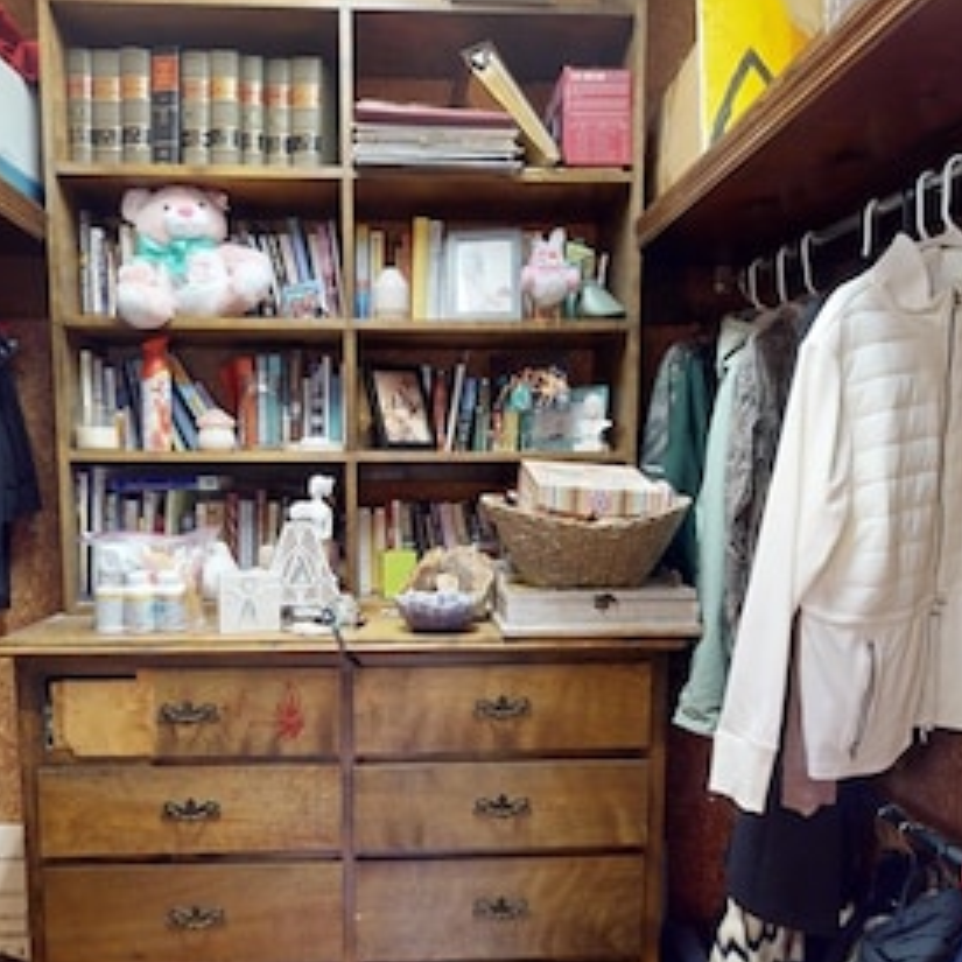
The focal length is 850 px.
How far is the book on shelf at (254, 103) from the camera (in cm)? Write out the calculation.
Edges: (252, 55), (252, 165)
Actual span ≈ 21.6 cm
Span in pixels = 165 - 55 = 110 px
Distance = focal length * actual span / span in pixels = 850 * 21.6 / 110 = 166.9 cm
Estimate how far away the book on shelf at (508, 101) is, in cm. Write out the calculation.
Edges: (471, 46), (555, 165)
Actual span ≈ 28.1 cm
Span in pixels = sqrt((555 - 471)^2 + (165 - 46)^2) = 146 px
Distance = focal length * actual span / span in pixels = 850 * 28.1 / 146 = 163.6 cm
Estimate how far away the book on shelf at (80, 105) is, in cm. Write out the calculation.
Edges: (78, 47), (82, 163)
Actual span ≈ 22.4 cm
Span in pixels = sqrt((82 - 78)^2 + (163 - 47)^2) = 116 px
Distance = focal length * actual span / span in pixels = 850 * 22.4 / 116 = 164.1 cm
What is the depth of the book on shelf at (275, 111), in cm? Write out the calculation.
Edges: (278, 57), (277, 165)
Actual span ≈ 21.3 cm
Span in pixels = sqrt((278 - 277)^2 + (165 - 57)^2) = 108 px
Distance = focal length * actual span / span in pixels = 850 * 21.3 / 108 = 167.6 cm
